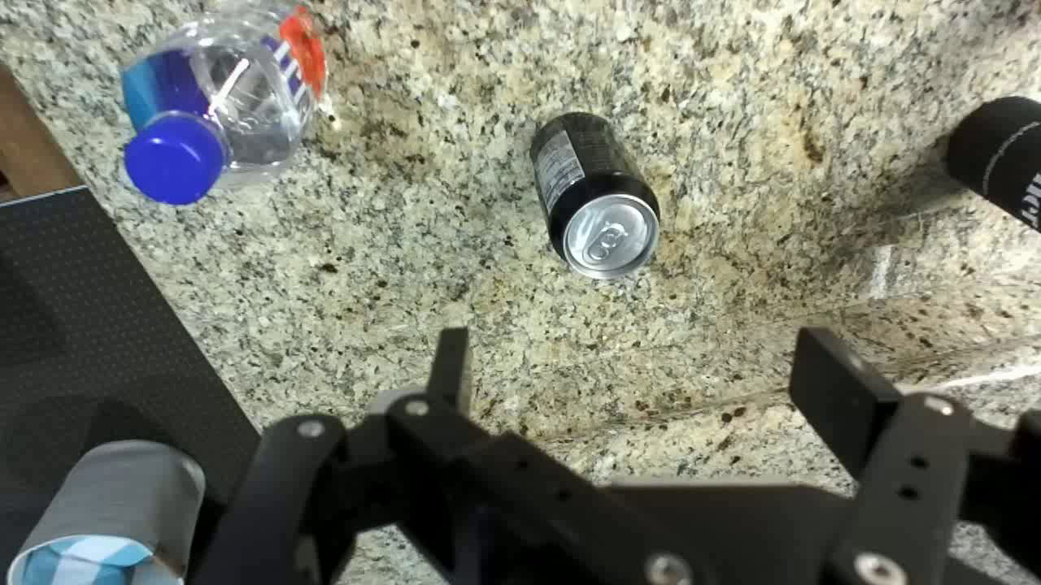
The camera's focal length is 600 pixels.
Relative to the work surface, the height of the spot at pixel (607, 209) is 5 in.
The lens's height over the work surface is 16 in.
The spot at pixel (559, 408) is 2 in above the work surface.
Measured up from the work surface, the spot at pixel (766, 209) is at 0 in.
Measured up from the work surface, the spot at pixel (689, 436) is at 4 in.
